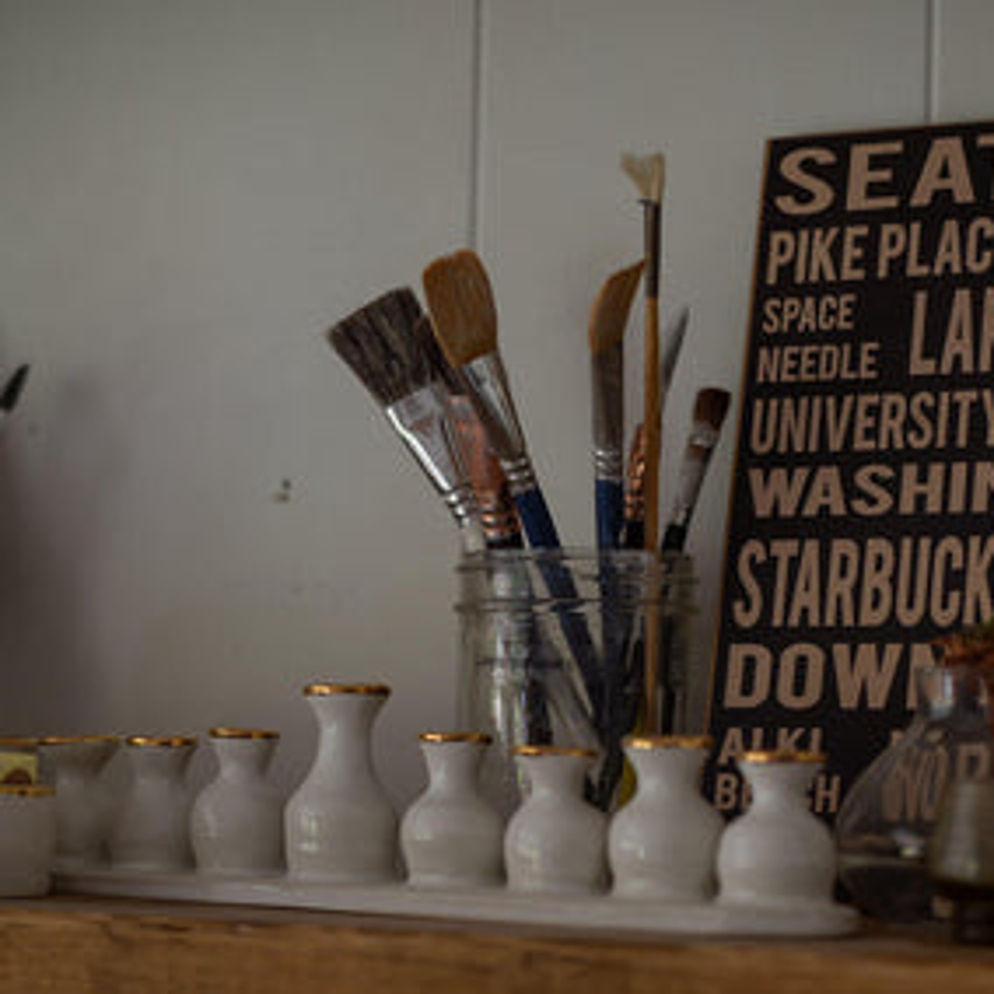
Operator: Looking at the picture, what's the actual width of the glass jar with brushes located at [572, 656] (centimeters)?
Robot: About 9.1cm
Operator: Work out how far the paintbrush wooden handle located at [652, 421] is from the paintbrush located at [505, 432]. (in centimeters)
Robot: About 5.6cm
Operator: What is the depth value of the glass jar located at [939, 775] (centimeters)?
Robot: About 101.2cm
Operator: How far is the glass jar with brushes located at [572, 656] away from the glass jar located at [939, 775] (centimeters)?
Robot: About 15.4cm
